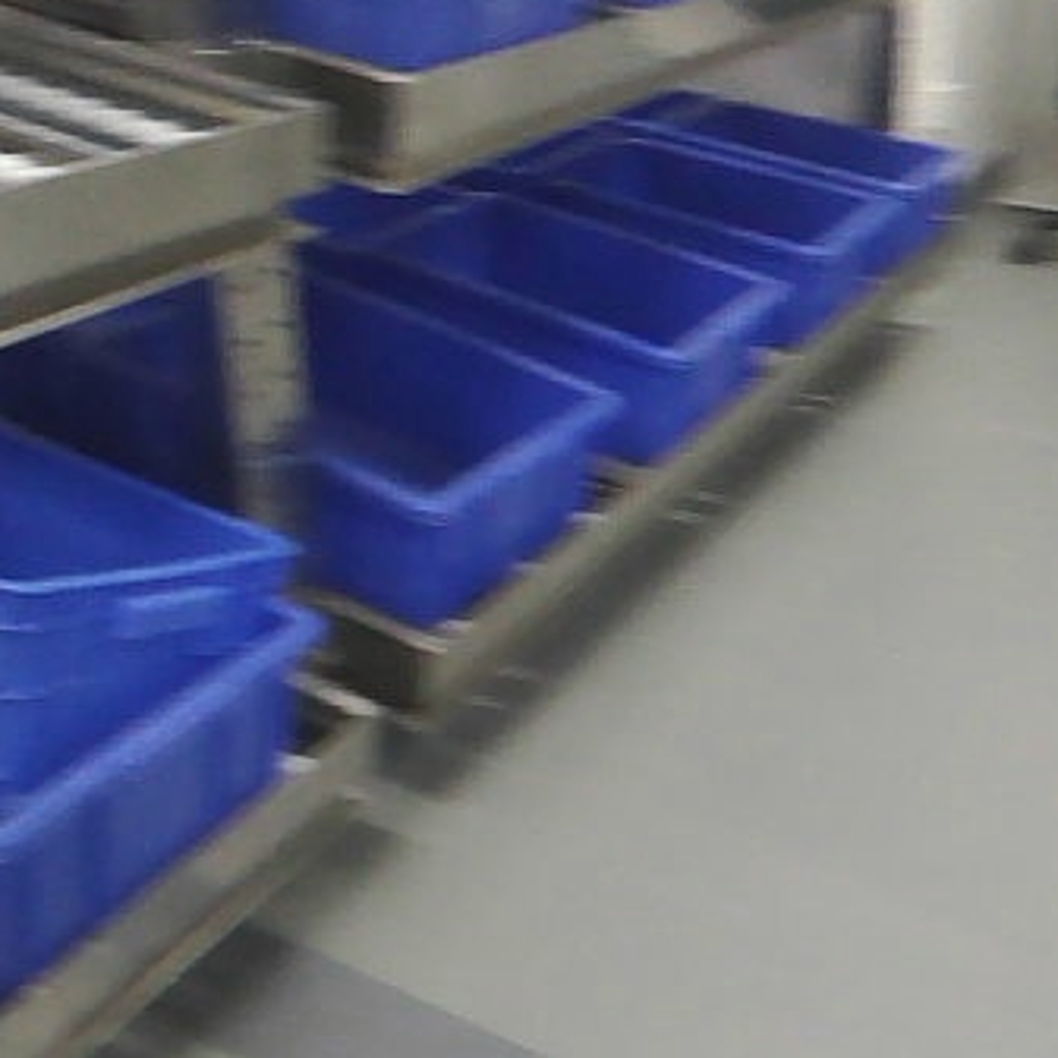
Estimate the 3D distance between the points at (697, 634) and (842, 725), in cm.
29.5
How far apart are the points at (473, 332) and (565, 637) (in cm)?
40.5
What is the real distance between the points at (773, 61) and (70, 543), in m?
2.246
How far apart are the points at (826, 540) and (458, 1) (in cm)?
103.5
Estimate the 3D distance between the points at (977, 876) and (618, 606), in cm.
73.4
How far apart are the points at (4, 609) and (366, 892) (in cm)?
63.8
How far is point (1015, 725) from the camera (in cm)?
175.8
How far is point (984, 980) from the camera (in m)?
1.388
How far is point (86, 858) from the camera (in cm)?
112.2
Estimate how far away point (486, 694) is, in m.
1.883
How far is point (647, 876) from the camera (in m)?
1.537
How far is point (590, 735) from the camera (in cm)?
175.9
